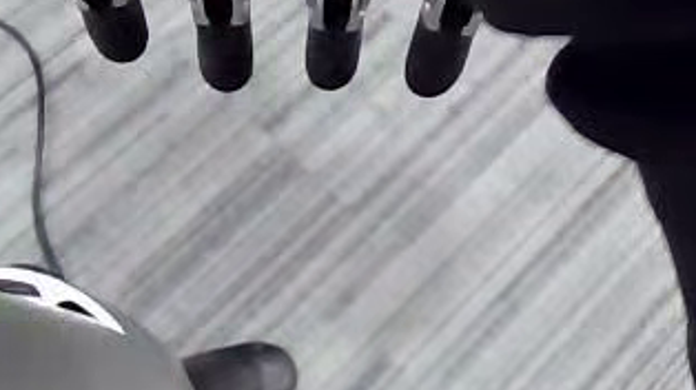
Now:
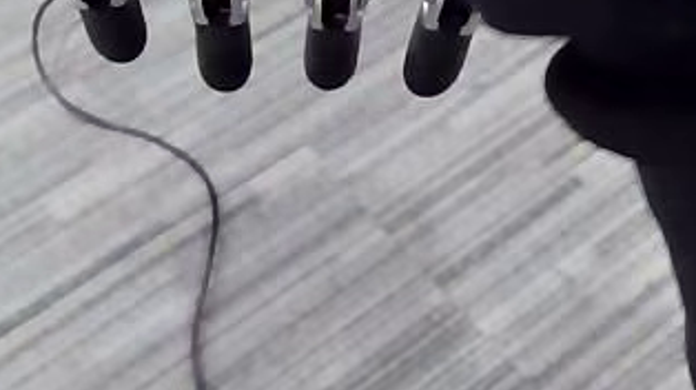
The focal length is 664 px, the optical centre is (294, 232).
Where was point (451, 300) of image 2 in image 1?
[277, 143]
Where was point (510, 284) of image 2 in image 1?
[332, 123]
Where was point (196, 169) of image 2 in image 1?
[15, 37]
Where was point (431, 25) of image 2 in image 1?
on the gripper
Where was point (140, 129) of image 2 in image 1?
out of view
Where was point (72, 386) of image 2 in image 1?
out of view
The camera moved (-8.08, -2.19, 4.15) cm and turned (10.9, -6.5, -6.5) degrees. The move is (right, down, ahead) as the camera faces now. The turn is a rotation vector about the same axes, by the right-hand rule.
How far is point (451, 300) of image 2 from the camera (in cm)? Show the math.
In image 1: (277, 143)
Lens distortion: small
Without the rotation = (277, 143) rotated by (-10.9, 6.5, 6.5) degrees = (355, 273)
Shift in x = 355 - 451 = -96 px
Pixels from centre = 355 - 294 = 61 px
Depth = (focal length * move right - pixels from centre * move ahead) / shift = (664 * (-8.08) - 61 * 4.15) / (-96) = (-5365.12 - 253.15) / (-96) = -5618.27 / (-96) = 58.5 cm
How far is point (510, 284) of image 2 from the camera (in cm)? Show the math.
In image 1: (332, 123)
Lens distortion: small
Without the rotation = (332, 123) rotated by (-10.9, 6.5, 6.5) degrees = (413, 259)
Shift in x = 413 - 510 = -97 px
Pixels from centre = 413 - 294 = 119 px
Depth = (focal length * move right - pixels from centre * move ahead) / shift = (664 * (-8.08) - 119 * 4.15) / (-97) = (-5365.12 - 493.85) / (-97) = -5858.97 / (-97) = 60.4 cm
